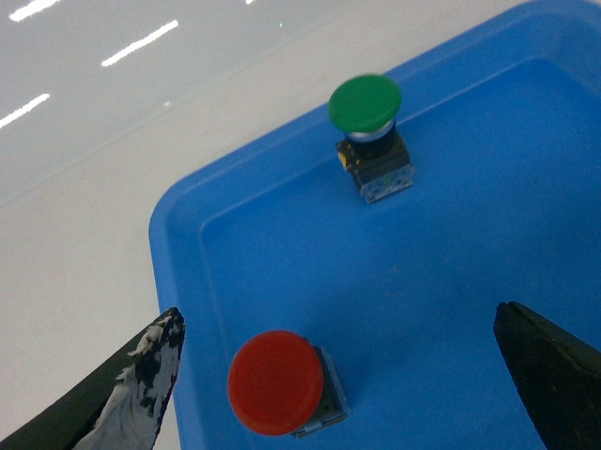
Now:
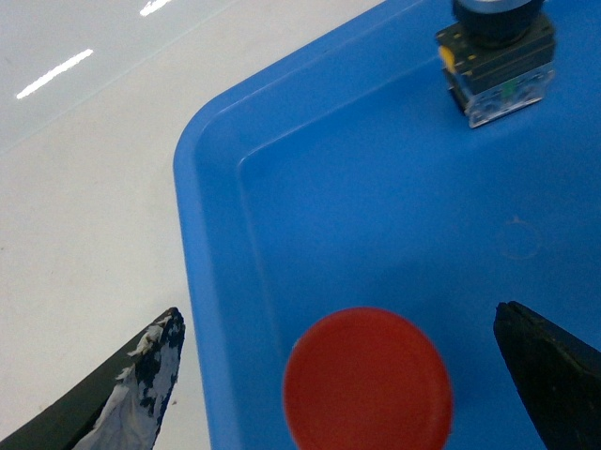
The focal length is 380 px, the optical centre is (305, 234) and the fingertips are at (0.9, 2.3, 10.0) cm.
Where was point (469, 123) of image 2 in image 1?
[365, 200]
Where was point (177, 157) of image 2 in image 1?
[152, 223]
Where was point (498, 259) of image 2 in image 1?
[384, 296]
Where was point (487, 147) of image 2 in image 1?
[378, 216]
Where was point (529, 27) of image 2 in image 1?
[390, 144]
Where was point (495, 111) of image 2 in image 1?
[381, 192]
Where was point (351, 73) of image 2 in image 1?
[282, 163]
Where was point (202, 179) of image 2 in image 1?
[172, 240]
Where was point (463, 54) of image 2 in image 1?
[352, 160]
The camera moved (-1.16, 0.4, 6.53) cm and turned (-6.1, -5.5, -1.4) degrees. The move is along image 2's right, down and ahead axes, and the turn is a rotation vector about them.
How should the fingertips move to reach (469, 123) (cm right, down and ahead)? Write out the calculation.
Same point in image 1: (365, 200)
Lens distortion: small
With the camera's turn undone = (365, 200) rotated by (6.1, 5.5, 1.4) degrees = (406, 160)
Disparity in x = 406 - 469 = -63 px
Pixels from centre = 406 - 305 = 101 px
Depth = (focal length * move right - pixels from centre * move ahead) / disparity = (380 * (-1.16) - 101 * 6.53) / (-63) = (-440.8 - 659.53) / (-63) = -1100.33 / (-63) = 17.5 cm
Right of the camera = (x - centre x) * depth / focal length = (469 - 305) * 17.5 / 380 = 7.6 cm
Down from the camera = (y - centre y) * depth / focal length = (123 - 234) * 17.5 / 380 = -5.1 cm
From the fingertips = (right, down, depth) - fingertips = (7.6, -5.1, 17.5) - (0.9, 2.3, 10.0) = (6.7, -7.4, 7.5) cm
Is that point where the fingertips would close? no
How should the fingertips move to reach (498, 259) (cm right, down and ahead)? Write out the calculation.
Same point in image 1: (384, 296)
Lens distortion: small
With the camera's turn undone = (384, 296) rotated by (6.1, 5.5, 1.4) degrees = (421, 258)
Disparity in x = 421 - 498 = -77 px
Pixels from centre = 421 - 305 = 116 px
Depth = (focal length * move right - pixels from centre * move ahead) / disparity = (380 * (-1.16) - 116 * 6.53) / (-77) = (-440.8 - 757.48) / (-77) = -1198.28 / (-77) = 15.6 cm
Right of the camera = (x - centre x) * depth / focal length = (498 - 305) * 15.6 / 380 = 7.9 cm
Down from the camera = (y - centre y) * depth / focal length = (259 - 234) * 15.6 / 380 = 1.0 cm
From the fingertips = (right, down, depth) - fingertips = (7.9, 1.0, 15.6) - (0.9, 2.3, 10.0) = (7.0, -1.3, 5.6) cm
Is that point where the fingertips would close? no
